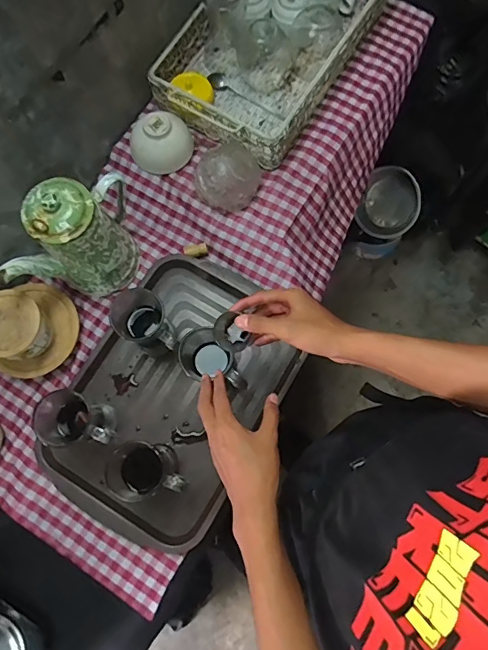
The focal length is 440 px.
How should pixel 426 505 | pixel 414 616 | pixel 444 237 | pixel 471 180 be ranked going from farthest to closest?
pixel 444 237, pixel 471 180, pixel 426 505, pixel 414 616

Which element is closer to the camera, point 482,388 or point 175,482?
point 482,388

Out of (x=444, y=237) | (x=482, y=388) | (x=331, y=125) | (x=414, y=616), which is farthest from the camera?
(x=444, y=237)

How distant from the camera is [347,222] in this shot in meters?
0.85

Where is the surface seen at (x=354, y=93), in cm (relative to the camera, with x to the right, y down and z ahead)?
(20.1, -42.0, 80.4)

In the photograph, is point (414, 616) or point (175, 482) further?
point (175, 482)

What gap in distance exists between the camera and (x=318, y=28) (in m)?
0.74

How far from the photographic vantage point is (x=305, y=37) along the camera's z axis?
76.9 centimetres

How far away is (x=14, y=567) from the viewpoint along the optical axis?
0.67 m

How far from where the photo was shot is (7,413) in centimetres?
72.6

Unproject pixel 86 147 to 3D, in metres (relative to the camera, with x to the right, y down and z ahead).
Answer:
(-0.265, -0.299, 0.746)

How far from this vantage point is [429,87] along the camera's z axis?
100.4cm

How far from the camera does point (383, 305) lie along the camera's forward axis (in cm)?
154.5

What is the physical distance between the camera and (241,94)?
0.81 m

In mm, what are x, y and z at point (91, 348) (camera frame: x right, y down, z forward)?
(-258, 40, 749)

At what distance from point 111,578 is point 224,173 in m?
0.65

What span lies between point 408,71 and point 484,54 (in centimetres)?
18.7

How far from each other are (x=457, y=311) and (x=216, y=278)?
3.595 ft

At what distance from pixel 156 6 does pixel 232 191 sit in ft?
1.03

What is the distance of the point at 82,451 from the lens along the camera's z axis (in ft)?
2.29

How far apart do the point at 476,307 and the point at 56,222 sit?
1398 millimetres

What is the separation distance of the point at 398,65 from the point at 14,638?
43.94 inches

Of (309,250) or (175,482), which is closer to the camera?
(175,482)
